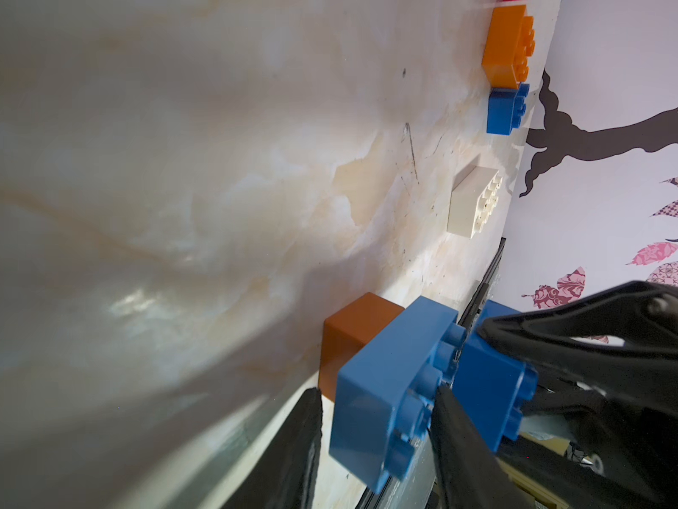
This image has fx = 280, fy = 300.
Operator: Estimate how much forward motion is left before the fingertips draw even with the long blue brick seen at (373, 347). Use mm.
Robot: ~6 mm
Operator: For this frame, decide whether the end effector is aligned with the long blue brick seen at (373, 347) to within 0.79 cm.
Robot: No
